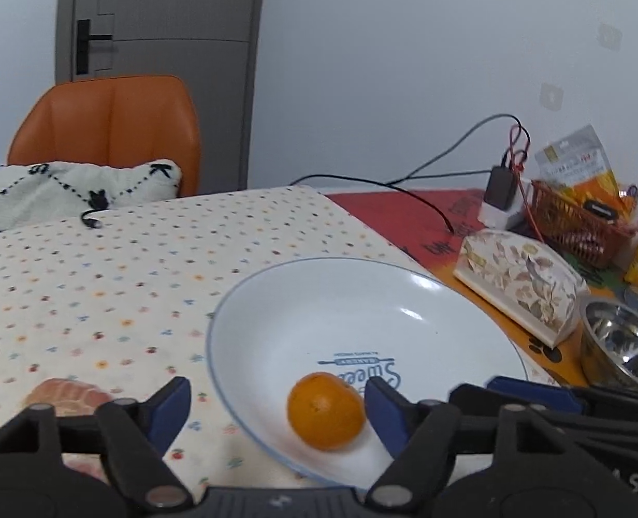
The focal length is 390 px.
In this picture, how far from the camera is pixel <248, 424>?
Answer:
165 mm
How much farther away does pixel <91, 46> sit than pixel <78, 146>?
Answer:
421 mm
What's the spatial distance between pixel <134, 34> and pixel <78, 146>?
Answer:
847 mm
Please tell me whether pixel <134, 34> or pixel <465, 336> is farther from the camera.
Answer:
pixel <134, 34>
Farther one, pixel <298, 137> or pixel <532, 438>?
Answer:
pixel <298, 137>
